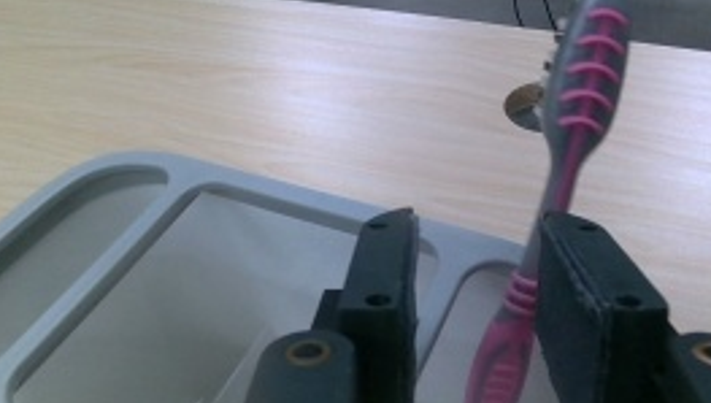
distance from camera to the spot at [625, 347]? 0.069 metres.
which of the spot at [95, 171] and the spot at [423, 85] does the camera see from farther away The spot at [423, 85].
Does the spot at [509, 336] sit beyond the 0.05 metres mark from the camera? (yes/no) Yes.
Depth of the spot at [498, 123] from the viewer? 0.335 metres.
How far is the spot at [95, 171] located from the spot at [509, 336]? 0.125 metres.
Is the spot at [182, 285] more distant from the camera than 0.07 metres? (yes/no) Yes.
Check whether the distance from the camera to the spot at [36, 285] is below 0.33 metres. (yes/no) Yes.
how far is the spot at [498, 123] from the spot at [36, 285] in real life 0.248 metres.
